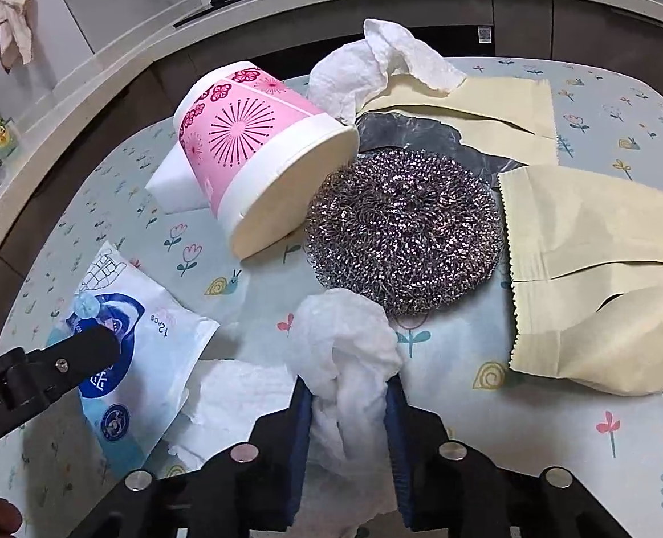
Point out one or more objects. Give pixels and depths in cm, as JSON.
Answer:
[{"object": "steel scourer", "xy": [404, 229], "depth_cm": 12.0}, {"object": "dark wrapper", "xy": [404, 135], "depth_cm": 18.9}, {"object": "pink paper cup", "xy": [261, 155], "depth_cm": 13.5}, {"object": "flowered table", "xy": [632, 463], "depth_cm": 7.6}, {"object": "crumpled white tissue", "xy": [341, 337], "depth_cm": 10.1}]

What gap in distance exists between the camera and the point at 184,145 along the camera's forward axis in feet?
0.540

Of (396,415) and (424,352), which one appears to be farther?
(424,352)

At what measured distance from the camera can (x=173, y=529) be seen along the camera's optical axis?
5.7 cm

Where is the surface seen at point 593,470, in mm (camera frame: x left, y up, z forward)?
(-90, -68, 82)

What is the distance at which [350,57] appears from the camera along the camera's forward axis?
0.188 metres

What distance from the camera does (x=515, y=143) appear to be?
0.156 m

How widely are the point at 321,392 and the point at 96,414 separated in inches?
4.67

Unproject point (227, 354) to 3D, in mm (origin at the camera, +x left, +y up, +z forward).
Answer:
(48, -38, 152)

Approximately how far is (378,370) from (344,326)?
0.057ft

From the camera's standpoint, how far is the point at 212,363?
0.142 metres

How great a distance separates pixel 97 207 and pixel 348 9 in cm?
51.8

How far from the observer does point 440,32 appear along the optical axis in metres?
0.519

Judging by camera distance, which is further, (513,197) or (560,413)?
(513,197)

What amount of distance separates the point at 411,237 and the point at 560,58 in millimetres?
694

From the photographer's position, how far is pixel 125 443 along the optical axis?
0.407 ft

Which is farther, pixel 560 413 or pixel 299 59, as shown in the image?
pixel 299 59

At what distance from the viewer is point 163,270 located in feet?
0.667
